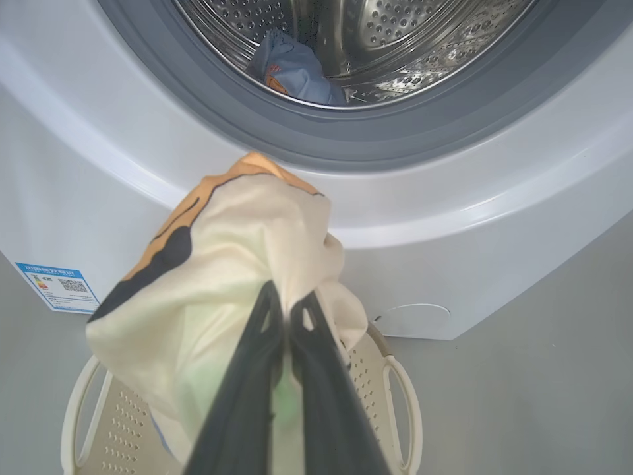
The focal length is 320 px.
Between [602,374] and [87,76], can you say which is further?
[602,374]

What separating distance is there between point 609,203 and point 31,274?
0.57 meters

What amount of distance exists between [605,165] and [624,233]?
81.3cm

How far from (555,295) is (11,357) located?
2.885 ft

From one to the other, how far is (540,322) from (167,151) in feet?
2.18

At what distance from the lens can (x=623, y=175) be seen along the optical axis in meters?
0.28

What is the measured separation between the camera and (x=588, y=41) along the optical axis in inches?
7.97

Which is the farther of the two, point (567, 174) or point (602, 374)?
point (602, 374)

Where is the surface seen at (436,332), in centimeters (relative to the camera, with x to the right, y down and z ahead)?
(18.1, 14.4, 50.7)

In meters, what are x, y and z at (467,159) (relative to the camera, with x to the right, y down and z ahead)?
(0.124, -0.064, 0.275)

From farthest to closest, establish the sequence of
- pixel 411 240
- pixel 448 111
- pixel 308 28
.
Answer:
pixel 308 28 > pixel 411 240 > pixel 448 111

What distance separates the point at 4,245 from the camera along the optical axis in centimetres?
28.1

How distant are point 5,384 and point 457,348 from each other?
603 millimetres

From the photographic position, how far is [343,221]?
315 mm

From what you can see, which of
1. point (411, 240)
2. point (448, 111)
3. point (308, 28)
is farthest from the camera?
point (308, 28)

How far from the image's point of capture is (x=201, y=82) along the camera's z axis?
202mm

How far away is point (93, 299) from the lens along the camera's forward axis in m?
0.36

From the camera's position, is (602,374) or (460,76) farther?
(602,374)

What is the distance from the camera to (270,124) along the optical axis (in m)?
0.23

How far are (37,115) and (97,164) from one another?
4.5 centimetres

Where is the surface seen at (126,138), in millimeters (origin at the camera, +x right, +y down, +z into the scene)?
(-137, -71, 223)

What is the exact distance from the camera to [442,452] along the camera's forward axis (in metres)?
0.42

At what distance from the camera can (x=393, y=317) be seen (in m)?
0.46
